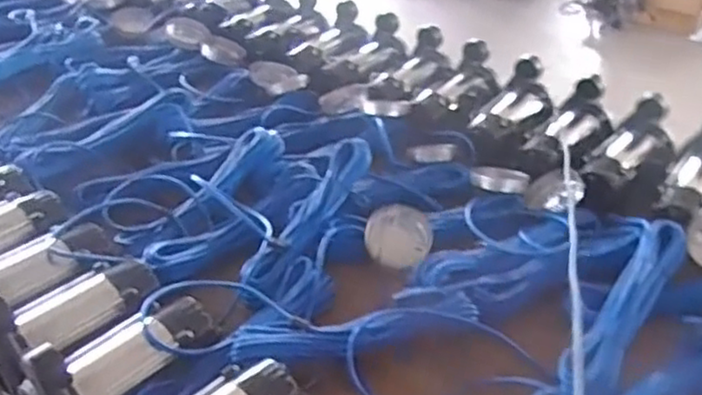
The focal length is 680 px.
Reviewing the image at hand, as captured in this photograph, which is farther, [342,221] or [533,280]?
[342,221]

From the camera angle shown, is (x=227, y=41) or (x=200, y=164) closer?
(x=200, y=164)

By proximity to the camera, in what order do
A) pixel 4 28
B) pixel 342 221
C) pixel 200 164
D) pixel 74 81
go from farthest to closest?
pixel 4 28 → pixel 74 81 → pixel 200 164 → pixel 342 221

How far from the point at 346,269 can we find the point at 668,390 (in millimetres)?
474

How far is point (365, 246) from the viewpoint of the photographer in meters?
1.06

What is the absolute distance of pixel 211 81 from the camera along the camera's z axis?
5.012 ft

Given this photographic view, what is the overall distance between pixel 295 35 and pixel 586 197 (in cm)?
85.4

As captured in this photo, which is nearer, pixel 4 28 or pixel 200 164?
pixel 200 164

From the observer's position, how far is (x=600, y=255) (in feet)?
3.28

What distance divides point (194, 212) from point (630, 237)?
27.57 inches

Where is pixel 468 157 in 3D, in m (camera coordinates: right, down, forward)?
(0.224, -0.077, 1.290)

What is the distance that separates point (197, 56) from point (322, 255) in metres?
0.77

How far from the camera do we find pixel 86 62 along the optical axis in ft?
5.26

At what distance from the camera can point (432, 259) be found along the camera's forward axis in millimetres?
1046

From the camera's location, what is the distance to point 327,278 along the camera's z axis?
102.3 centimetres

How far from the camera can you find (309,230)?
108.5 cm

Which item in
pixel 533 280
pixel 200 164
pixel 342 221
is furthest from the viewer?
pixel 200 164

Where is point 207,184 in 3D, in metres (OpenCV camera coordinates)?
(-0.239, -0.022, 1.146)

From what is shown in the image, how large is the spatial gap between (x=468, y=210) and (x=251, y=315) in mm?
399

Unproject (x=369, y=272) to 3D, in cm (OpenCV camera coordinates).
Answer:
(3.0, 11.7, 106.3)

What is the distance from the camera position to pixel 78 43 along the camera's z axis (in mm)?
1690

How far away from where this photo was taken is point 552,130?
4.252ft

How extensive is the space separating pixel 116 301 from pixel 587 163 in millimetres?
810
